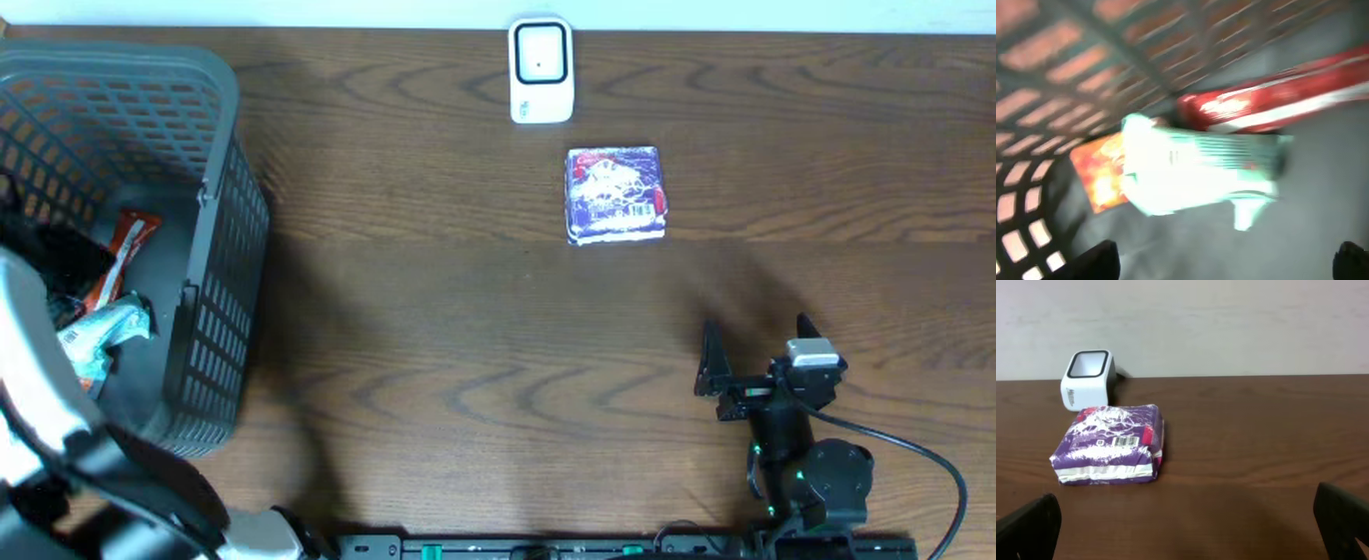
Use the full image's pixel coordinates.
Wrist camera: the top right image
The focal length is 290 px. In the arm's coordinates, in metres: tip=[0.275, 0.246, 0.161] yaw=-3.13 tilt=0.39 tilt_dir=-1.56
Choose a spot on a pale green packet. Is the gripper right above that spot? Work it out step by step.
Pale green packet: pixel (1197, 164)
Going straight down, the gripper lands at: (1223, 196)
Error right in the image ≈ -0.018 m
Error up in the image ≈ 0.021 m
Image right, in the arm's axes = (cos(yaw), sin(yaw)) = (cos(-3.13), sin(-3.13)) = (-1.000, -0.012)
Image up, in the arm's axes = (-sin(yaw), cos(yaw)) = (0.012, -1.000)
Move = error right · image right + error up · image up = -0.018 · (-1.000, -0.012) + 0.021 · (0.012, -1.000) = (0.018, -0.021) m
Target = tip + move = (0.275, 0.246) + (0.018, -0.021) = (0.293, 0.225) m
Distance to move = √(0.018² + (-0.021)²) = 0.028 m
Lined up (within 0.02 m)? 0.028 ≥ 0.02, so no
